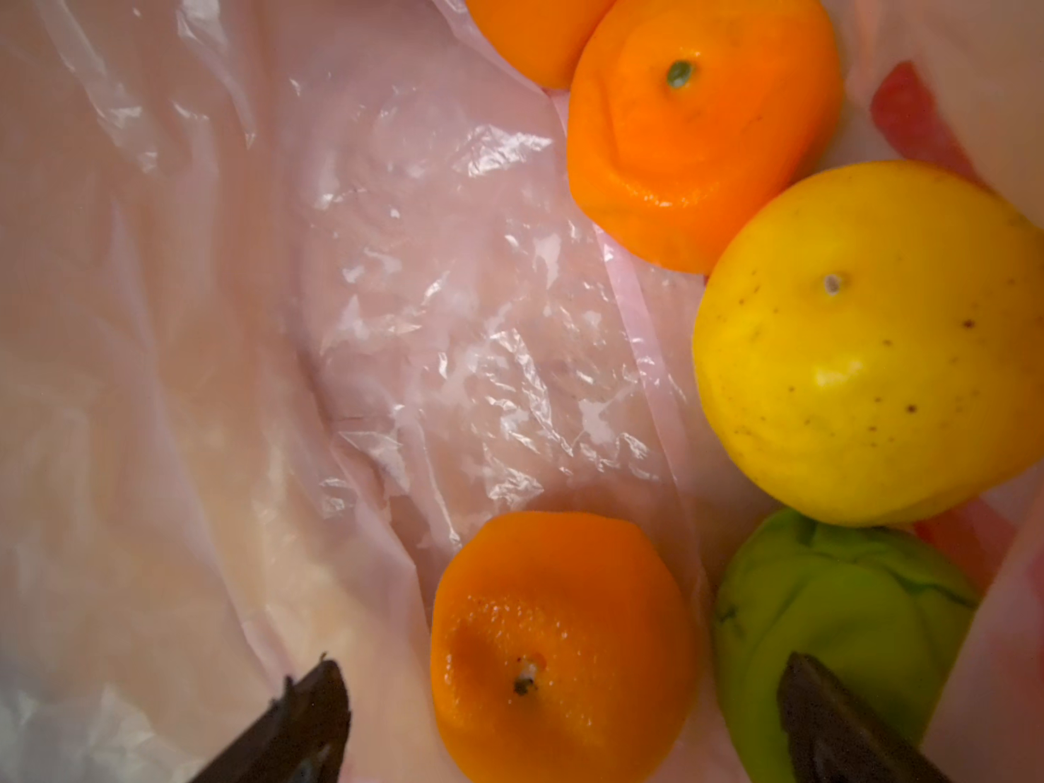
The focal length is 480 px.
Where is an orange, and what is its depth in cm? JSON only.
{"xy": [560, 662], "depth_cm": 11.8}
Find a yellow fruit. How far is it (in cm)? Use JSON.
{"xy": [888, 337], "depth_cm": 8.9}
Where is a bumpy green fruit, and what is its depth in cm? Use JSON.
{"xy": [853, 602], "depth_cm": 10.3}
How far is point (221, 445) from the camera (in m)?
0.196
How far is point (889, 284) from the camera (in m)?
0.090
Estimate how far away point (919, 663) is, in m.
0.099
